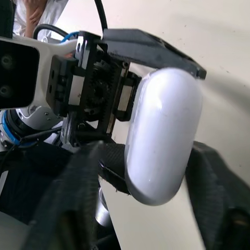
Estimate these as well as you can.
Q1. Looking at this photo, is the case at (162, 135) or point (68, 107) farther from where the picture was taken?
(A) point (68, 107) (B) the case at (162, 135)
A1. (A)

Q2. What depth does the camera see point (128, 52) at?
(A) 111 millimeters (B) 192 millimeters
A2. (A)

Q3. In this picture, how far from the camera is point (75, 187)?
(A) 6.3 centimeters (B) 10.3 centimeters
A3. (A)

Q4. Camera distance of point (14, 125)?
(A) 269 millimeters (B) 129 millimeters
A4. (A)

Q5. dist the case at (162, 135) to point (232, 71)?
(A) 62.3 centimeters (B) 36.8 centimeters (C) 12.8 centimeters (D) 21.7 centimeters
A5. (C)

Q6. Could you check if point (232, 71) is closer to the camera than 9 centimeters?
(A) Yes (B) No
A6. (B)

